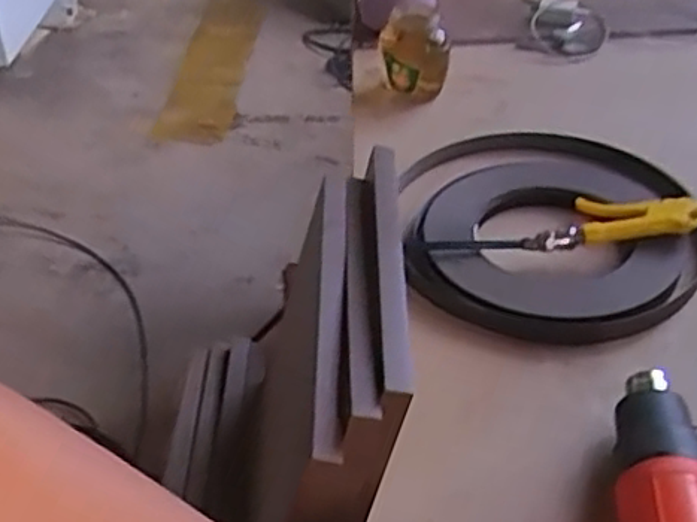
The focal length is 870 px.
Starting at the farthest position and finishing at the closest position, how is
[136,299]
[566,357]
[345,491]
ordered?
[136,299] → [566,357] → [345,491]

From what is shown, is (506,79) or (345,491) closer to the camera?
(345,491)

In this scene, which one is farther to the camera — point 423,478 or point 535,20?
point 535,20

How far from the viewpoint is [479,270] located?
81.8cm

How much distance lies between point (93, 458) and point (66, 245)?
1.922 m

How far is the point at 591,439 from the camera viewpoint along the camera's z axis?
676 mm

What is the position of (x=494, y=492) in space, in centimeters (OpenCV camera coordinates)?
(10.9, 17.3, 64.8)

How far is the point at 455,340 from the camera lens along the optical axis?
2.523 feet

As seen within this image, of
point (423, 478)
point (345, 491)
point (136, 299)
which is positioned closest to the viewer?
point (345, 491)

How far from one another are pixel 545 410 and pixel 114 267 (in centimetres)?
165.8

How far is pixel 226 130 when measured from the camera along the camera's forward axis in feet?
9.015

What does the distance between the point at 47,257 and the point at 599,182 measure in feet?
5.368

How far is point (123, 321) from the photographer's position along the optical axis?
2.152 m

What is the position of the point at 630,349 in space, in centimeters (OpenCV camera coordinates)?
(24.7, 7.8, 75.6)

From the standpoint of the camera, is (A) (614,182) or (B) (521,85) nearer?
(A) (614,182)

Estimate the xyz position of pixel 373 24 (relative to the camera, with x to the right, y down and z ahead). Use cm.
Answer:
(3.7, -34.0, 125.7)

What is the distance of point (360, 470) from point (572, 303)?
1.062ft

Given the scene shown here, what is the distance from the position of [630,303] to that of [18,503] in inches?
22.05

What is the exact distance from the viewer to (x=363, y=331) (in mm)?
558

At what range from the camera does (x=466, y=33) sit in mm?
1370

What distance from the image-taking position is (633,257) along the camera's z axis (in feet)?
2.747

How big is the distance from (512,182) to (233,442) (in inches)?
16.14

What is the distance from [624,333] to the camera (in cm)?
77.5
